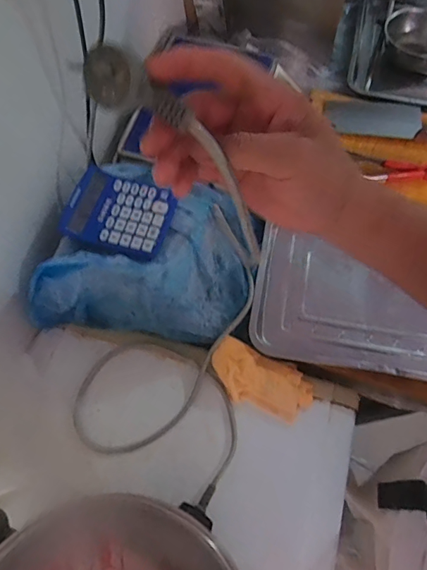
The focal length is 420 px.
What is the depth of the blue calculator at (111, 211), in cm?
61.9
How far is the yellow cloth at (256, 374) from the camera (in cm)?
64.3
